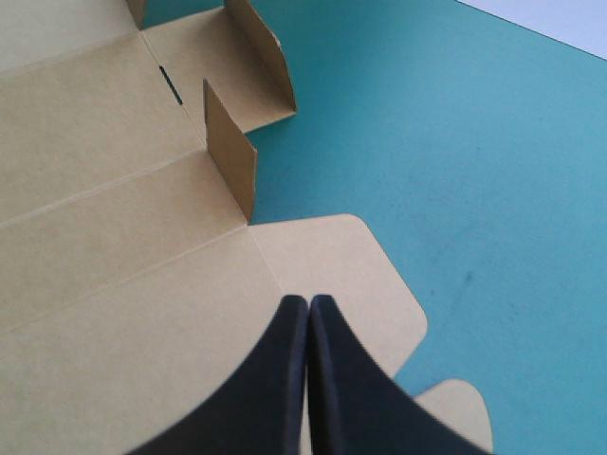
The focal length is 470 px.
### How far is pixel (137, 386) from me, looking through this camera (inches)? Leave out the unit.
13.9

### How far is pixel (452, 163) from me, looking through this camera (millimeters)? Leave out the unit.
470

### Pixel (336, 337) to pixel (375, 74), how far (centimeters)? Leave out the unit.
47.0

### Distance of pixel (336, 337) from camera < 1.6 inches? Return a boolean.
False

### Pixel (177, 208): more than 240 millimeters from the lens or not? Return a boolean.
True

